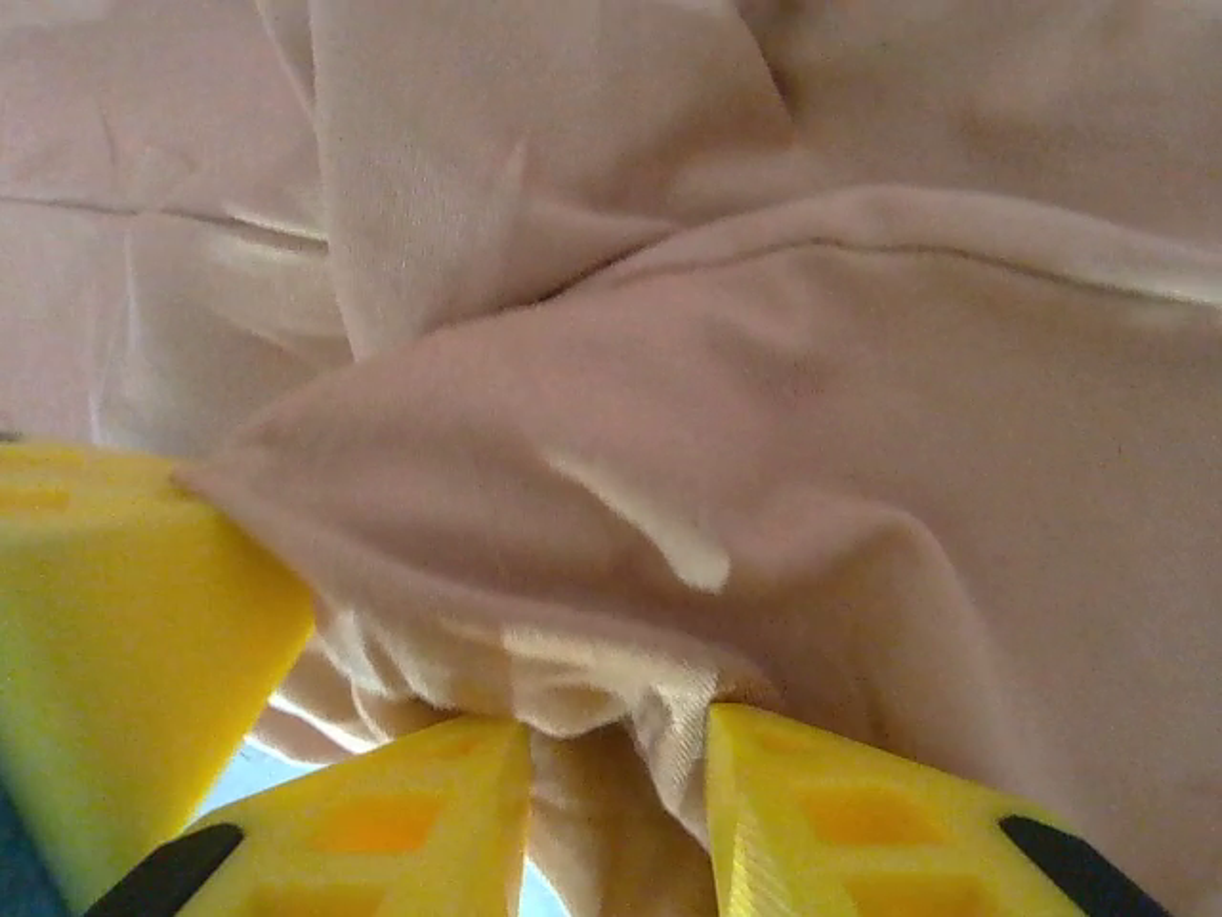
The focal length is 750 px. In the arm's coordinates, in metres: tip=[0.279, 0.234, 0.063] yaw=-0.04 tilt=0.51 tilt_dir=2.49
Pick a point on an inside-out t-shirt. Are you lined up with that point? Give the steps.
Inside-out t-shirt: at (802, 402)
Spot straight below the gripper: (614, 744)
Error right in the image: about 0.019 m
Error up in the image: about 0.043 m
Image right, in the arm's axes = (cos(yaw), sin(yaw)) = (cos(-0.04), sin(-0.04)) = (0.999, -0.040)
Image up, in the arm's axes = (-sin(yaw), cos(yaw)) = (0.040, 0.999)
Move = error right * image right + error up * image up = 0.019 * (0.999, -0.040) + 0.043 * (0.040, 0.999) = (0.021, 0.042) m
Goal = tip + move = (0.279, 0.234) + (0.021, 0.042) = (0.300, 0.276) m
Distance to move = sqrt(0.021^2 + 0.042^2) = 0.047 m
Lined up (within 0.02 m)? 0.047 >= 0.02, so no
